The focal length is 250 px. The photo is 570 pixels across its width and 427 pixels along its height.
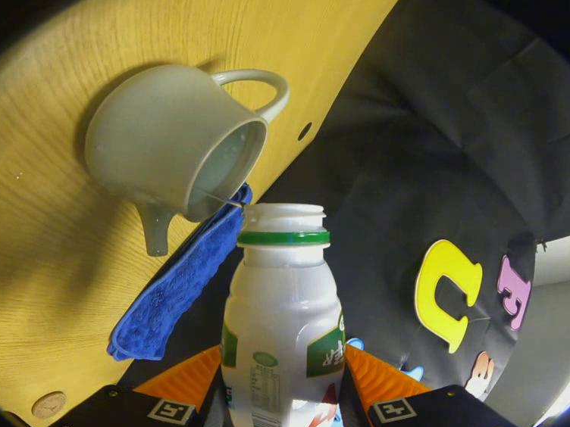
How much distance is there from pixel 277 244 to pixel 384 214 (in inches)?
21.65

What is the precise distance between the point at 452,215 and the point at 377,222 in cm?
27.5

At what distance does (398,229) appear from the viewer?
1.825 ft

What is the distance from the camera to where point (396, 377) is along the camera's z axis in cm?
7.4

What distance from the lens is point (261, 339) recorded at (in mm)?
73

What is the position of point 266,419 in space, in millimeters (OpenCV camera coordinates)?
(-8, 99, 67)

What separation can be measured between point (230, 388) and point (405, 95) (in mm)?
773

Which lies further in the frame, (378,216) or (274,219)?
(378,216)

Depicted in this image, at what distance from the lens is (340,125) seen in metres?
0.593

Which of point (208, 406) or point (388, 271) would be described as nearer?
point (208, 406)

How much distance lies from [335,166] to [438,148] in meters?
0.319

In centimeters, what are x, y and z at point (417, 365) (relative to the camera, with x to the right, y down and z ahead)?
(32.7, 40.1, 40.7)

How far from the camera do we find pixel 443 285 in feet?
1.662

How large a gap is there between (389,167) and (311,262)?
1.970 ft

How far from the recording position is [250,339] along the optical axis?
74mm

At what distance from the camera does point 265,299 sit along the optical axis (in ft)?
0.255

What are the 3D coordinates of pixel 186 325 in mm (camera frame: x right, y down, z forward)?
(-193, 242, 393)

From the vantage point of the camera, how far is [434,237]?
1.902ft

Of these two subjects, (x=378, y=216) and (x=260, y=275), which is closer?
(x=260, y=275)

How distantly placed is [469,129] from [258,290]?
2.698ft

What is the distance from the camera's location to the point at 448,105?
0.544 metres
